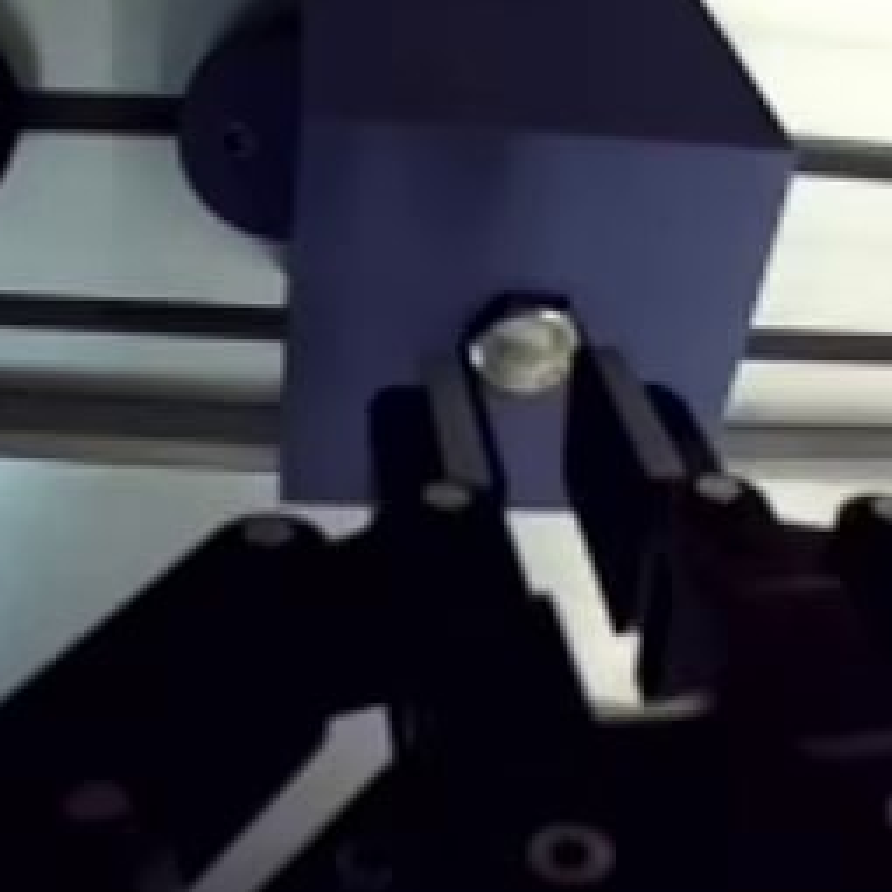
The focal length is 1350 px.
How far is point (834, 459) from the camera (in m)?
0.309
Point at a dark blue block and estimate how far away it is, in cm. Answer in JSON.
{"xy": [543, 152], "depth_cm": 19.2}
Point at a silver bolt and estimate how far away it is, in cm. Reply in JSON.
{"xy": [519, 351], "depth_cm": 20.8}
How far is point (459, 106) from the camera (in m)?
0.196
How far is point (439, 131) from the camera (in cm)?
19.1
